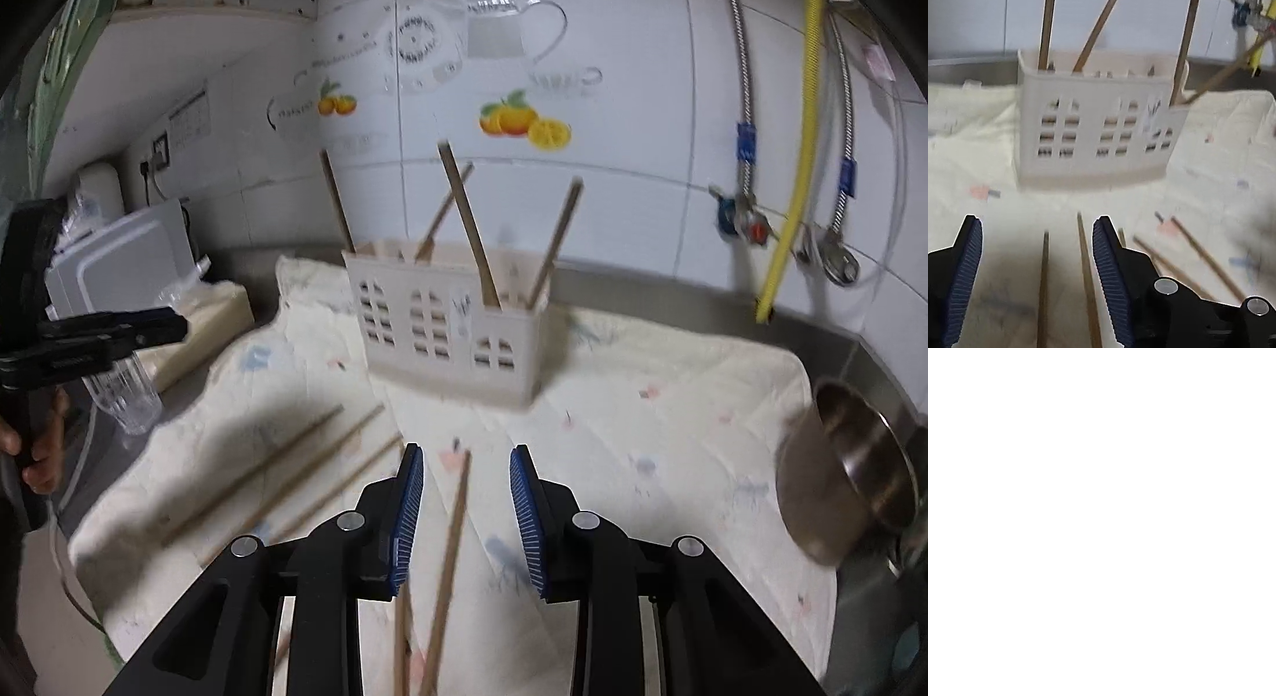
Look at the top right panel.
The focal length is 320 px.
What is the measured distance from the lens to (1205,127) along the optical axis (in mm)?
522

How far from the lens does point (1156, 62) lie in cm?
35.9

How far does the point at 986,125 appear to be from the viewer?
0.365m

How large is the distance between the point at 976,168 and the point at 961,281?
0.938 feet

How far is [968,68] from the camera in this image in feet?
1.074

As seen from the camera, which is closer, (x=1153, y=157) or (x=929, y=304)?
(x=929, y=304)

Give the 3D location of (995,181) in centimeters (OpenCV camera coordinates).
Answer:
(-11.8, 1.0, 34.3)

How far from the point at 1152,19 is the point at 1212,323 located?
0.428m

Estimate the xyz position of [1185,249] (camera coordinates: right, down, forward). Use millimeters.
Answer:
(91, 82, 332)

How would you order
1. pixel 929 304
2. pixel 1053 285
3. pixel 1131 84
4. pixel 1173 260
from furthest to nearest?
pixel 1173 260 > pixel 1131 84 > pixel 1053 285 > pixel 929 304

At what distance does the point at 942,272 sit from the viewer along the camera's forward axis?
0.262 feet

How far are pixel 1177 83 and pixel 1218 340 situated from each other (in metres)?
0.276

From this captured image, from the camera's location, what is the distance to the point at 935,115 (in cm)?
32.5

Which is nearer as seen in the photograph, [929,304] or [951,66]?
[929,304]

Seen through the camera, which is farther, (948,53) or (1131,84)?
(948,53)

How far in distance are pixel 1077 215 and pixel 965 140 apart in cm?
16.4

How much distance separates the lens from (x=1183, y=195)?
1.303 ft

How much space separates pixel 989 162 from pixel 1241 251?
31.4 cm

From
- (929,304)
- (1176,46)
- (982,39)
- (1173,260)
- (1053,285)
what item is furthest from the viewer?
(1176,46)

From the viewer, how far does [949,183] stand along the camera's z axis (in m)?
0.320

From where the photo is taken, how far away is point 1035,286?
263mm

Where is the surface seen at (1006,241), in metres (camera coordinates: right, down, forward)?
(-0.089, 0.065, 0.292)

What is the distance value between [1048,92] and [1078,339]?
0.212m
